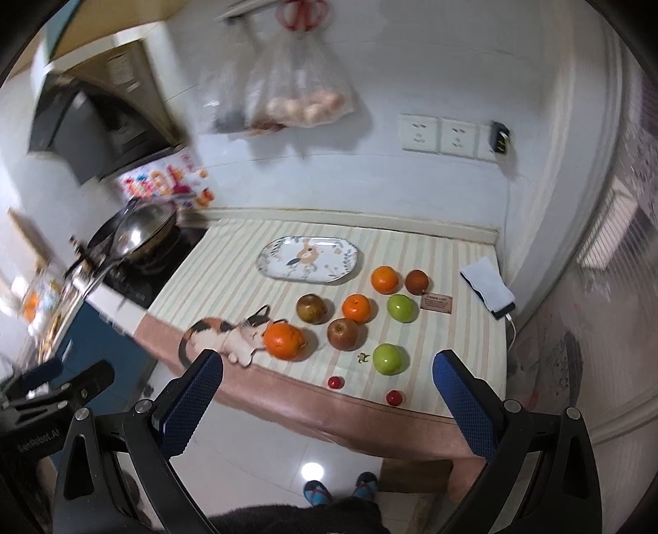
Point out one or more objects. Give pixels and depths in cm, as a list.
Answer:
- dark round fruit (416, 281): 51.9 cm
- empty oval patterned plate (309, 259): 66.5 cm
- big orange (285, 340): 45.6 cm
- small card (437, 304): 52.1 cm
- cloth (488, 293): 49.2 cm

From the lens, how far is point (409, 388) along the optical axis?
41.6 centimetres

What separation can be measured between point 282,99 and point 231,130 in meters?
0.145

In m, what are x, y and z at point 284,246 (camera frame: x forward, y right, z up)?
(0.708, -0.121, 0.094)

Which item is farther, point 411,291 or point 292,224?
point 292,224

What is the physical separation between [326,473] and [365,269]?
93.2 centimetres

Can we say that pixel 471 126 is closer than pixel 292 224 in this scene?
Yes

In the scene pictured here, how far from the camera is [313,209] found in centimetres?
75.0

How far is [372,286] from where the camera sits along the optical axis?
58.3 cm

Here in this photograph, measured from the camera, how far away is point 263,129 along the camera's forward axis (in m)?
0.477

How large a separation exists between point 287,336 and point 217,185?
0.630 m

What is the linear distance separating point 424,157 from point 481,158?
13.6 centimetres

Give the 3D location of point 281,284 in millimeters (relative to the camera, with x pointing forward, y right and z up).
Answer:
(634, -115, -12)

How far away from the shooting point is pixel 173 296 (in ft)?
2.216

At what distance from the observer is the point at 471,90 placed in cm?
33.9

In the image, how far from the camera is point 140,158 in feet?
2.131

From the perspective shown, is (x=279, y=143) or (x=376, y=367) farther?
(x=279, y=143)

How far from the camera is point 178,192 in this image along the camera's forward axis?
2.892ft
